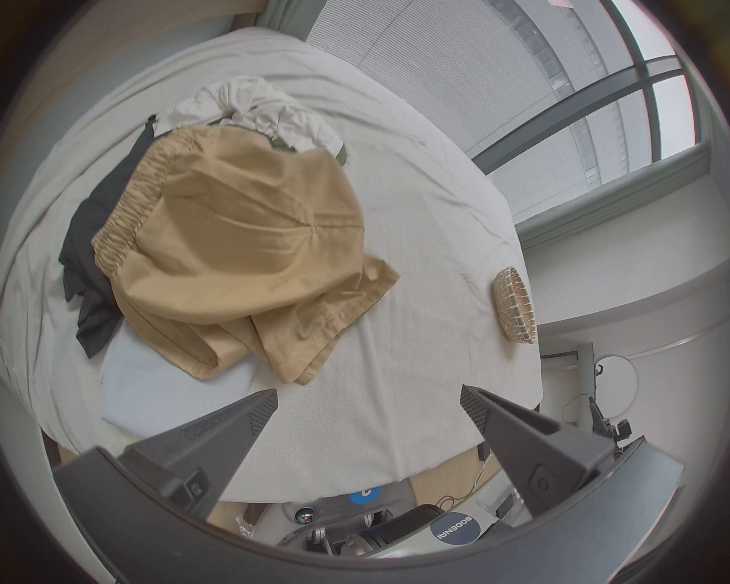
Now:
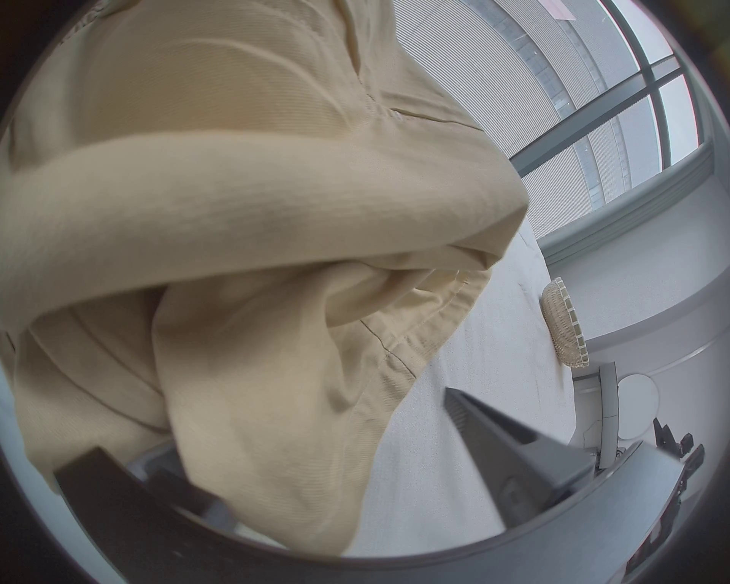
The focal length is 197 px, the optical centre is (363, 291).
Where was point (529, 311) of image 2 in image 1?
[470, 295]
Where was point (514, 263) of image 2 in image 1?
[458, 256]
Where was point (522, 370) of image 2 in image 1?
[448, 339]
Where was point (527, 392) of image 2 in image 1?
[453, 355]
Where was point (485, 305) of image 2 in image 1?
[412, 293]
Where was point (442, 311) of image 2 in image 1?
[362, 301]
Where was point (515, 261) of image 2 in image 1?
[459, 255]
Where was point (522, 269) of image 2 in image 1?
[472, 260]
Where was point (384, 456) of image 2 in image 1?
[329, 369]
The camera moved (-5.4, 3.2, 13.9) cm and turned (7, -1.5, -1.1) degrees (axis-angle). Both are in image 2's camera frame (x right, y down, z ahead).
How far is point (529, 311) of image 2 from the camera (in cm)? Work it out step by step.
Same point in image 1: (470, 295)
Lens distortion: too large to triangulate
Depth by eye ≈ 34.1 cm
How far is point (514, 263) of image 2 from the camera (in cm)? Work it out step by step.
Same point in image 1: (458, 256)
Lens distortion: too large to triangulate
Depth by eye ≈ 37.8 cm
